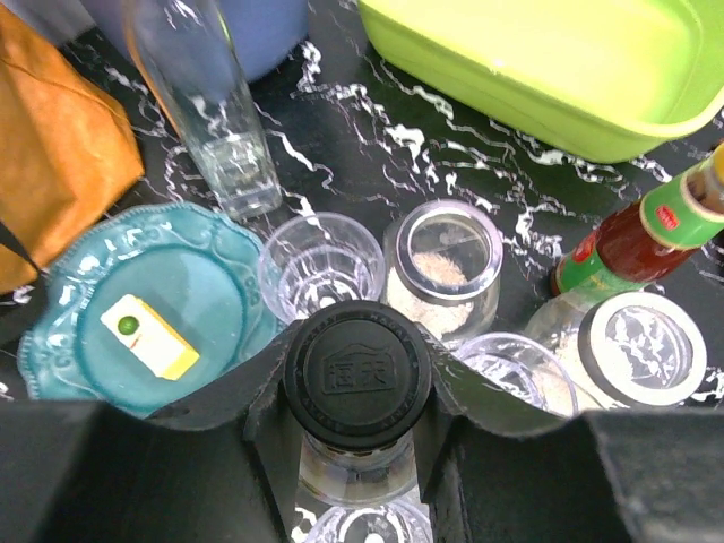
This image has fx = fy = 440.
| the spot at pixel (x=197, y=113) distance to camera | 10.7 in |
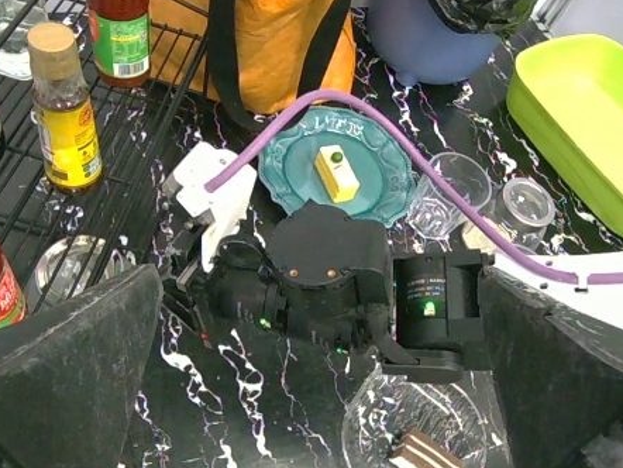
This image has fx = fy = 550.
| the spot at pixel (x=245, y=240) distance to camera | 16.0 in |
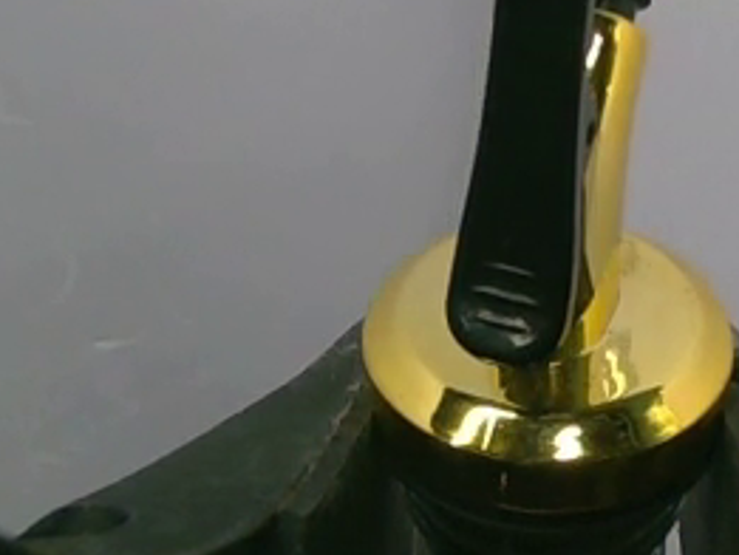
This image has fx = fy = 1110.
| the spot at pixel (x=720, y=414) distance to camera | 4.0 in |
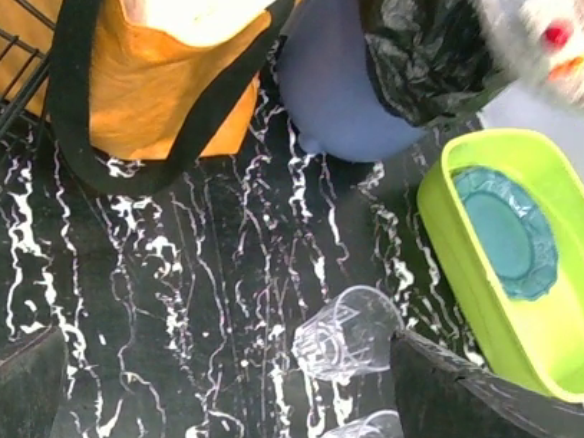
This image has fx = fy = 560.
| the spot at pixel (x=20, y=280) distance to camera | 18.5 in |
